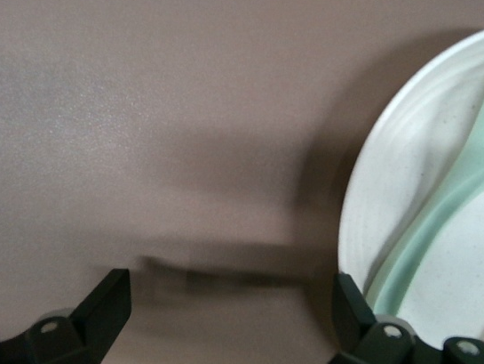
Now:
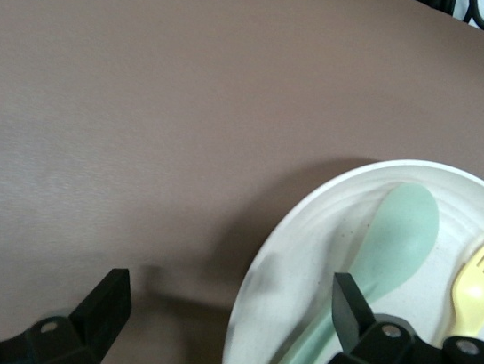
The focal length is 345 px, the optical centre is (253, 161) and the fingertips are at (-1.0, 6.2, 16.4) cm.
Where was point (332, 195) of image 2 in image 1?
[432, 78]
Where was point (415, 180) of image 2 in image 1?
out of view
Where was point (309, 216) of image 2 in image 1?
[408, 105]
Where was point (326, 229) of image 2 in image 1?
[426, 116]
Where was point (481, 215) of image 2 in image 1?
out of view
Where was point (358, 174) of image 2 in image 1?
[457, 52]
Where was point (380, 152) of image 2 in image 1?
out of view
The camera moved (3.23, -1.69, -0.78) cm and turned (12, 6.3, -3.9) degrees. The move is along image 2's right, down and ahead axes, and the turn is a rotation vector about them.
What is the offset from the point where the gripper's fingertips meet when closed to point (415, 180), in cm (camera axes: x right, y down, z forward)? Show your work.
Match in image 1: out of view, so can't triangulate
Depth ≈ 19.8 cm
Right of the camera = (x − centre x) × depth / focal length = (415 − 253) × 19.8 / 345 = 9.3 cm
Down from the camera = (y − centre y) × depth / focal length = (180 − 161) × 19.8 / 345 = 1.1 cm
Offset = (right, down, depth) − fingertips = (9.3, 1.1, 19.8) − (-1.0, 6.2, 16.4) = (10.3, -5.1, 3.4) cm
Is that point where the fingertips would close? no
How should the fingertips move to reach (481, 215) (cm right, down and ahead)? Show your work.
Match in image 1: out of view, so can't triangulate
Depth ≈ 20.7 cm
Right of the camera ≈ 13.9 cm
Down from the camera ≈ 3.3 cm
Offset = (right, down, depth) − fingertips = (13.9, 3.3, 20.7) − (-1.0, 6.2, 16.4) = (14.9, -2.9, 4.3) cm
Is that point where the fingertips would close? no
